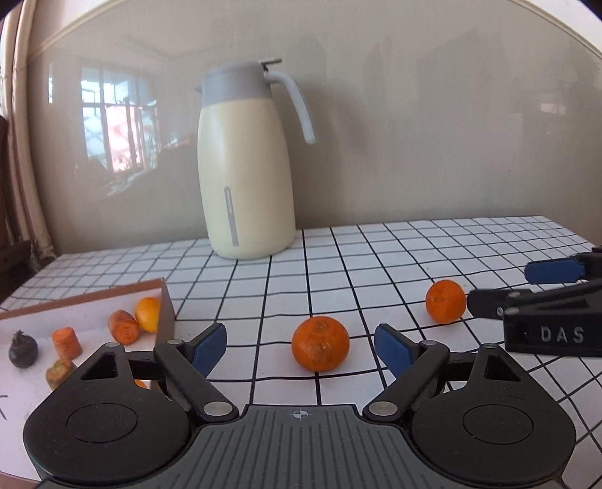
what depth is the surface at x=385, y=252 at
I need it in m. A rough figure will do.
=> I'd estimate 0.38 meters.
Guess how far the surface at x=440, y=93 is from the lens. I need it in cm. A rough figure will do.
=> Somewhere near 41 centimeters.
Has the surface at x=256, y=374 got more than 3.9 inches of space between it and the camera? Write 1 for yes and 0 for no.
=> 1
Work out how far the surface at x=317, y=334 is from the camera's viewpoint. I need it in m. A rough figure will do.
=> 0.19 meters, roughly.
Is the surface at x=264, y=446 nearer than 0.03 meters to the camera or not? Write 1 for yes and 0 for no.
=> 0
